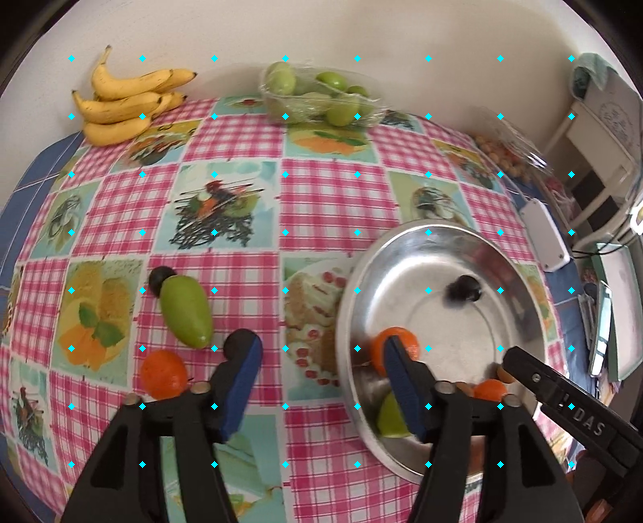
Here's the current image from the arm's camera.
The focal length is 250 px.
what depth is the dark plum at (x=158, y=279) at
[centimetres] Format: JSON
{"result_cm": 15.8}
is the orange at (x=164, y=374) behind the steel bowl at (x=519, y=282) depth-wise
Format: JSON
{"result": false}
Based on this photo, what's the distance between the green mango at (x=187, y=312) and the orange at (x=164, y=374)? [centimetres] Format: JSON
{"result_cm": 4.5}
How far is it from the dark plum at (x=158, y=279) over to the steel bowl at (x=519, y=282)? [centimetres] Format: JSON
{"result_cm": 34.1}
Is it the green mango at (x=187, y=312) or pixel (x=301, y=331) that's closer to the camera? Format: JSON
{"result": "green mango at (x=187, y=312)"}
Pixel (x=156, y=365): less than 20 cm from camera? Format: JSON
{"result": true}
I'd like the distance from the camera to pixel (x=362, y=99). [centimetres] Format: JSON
{"result_cm": 27.0}
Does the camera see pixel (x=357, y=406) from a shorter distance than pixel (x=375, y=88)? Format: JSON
{"result": true}
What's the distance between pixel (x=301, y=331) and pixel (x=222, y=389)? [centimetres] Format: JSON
{"result_cm": 11.0}
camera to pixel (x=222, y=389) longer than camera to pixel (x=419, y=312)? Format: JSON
{"result": false}
